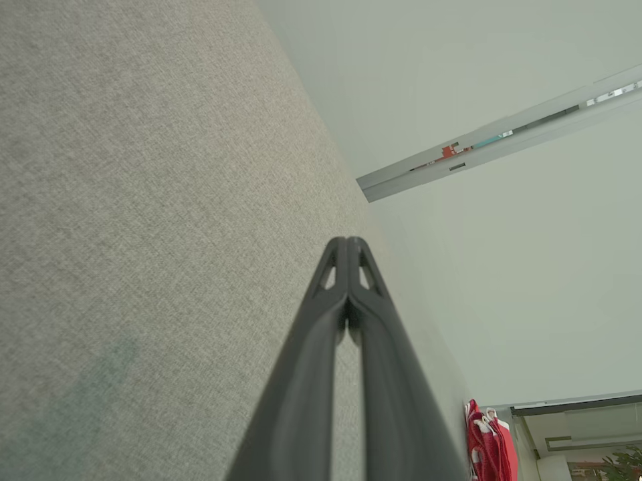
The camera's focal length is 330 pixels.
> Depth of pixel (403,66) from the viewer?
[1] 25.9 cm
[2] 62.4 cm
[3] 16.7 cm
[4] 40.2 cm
2
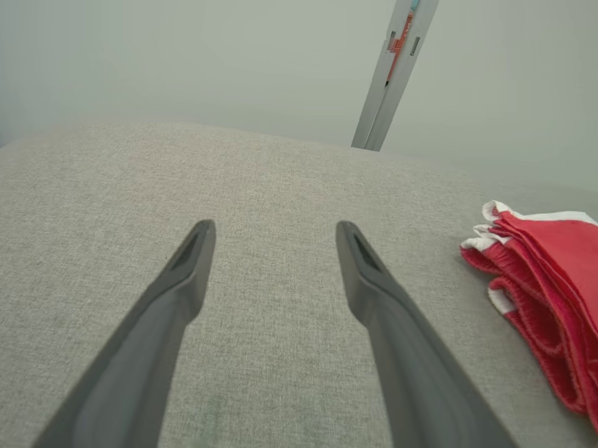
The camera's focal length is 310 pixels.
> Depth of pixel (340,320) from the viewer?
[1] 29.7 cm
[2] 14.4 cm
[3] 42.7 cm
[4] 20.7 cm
4
